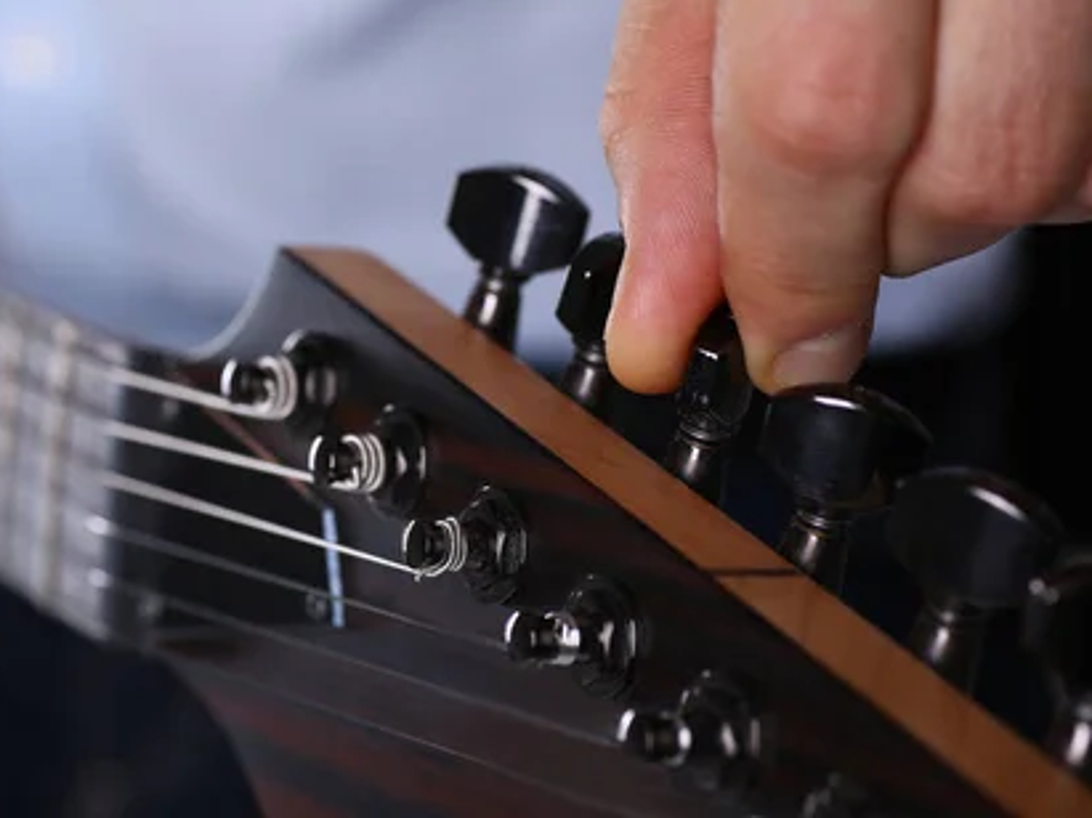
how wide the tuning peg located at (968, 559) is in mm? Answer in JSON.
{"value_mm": 22}
